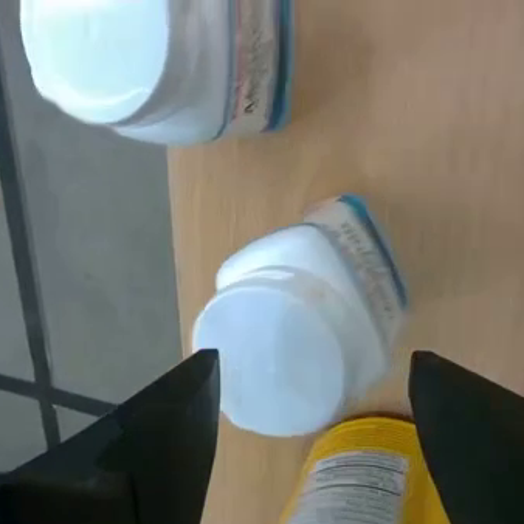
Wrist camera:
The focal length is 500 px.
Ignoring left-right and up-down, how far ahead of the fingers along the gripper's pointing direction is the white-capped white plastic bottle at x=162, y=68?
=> 1.5 cm
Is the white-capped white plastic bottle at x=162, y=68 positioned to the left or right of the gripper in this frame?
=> left
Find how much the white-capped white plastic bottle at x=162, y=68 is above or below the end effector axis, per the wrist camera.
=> 6.2 cm up
